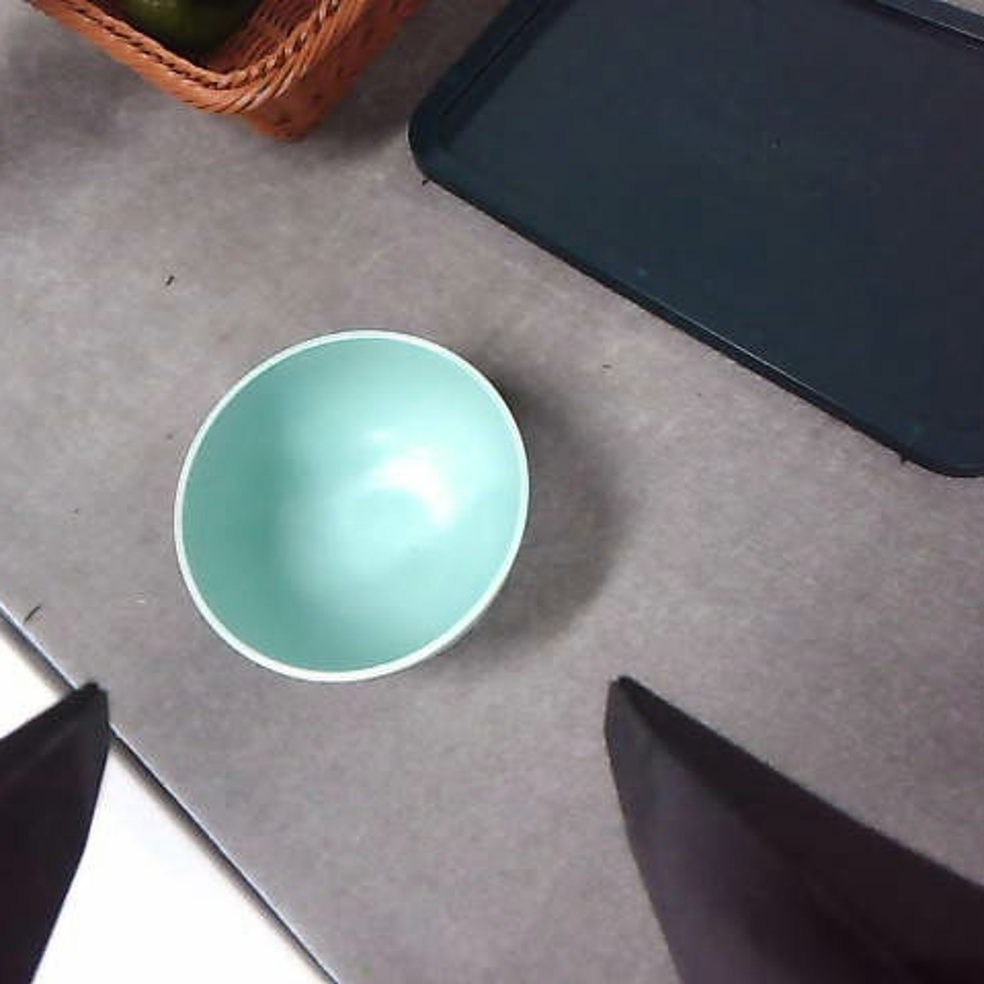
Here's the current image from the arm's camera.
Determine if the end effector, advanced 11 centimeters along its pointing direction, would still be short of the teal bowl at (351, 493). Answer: yep
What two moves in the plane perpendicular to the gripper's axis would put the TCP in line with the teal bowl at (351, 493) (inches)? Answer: left 0.1 inches / down 2.2 inches
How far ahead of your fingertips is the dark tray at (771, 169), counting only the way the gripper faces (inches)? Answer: 10.7 inches
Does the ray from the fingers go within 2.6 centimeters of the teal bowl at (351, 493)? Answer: nope
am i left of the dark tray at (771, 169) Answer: yep
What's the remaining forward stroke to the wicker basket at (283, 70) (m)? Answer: 0.289 meters
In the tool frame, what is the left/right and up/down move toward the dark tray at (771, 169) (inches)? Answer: right 6.2 inches / up 2.3 inches
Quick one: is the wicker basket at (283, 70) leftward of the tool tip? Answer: yep
